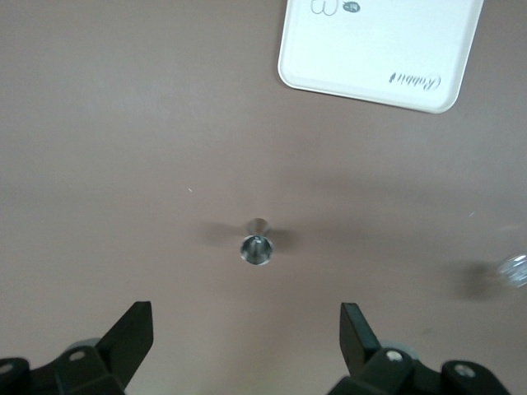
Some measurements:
how much further does the gripper need to advance to be level with the metal jigger
Use millimetres.
Close to 311 mm.

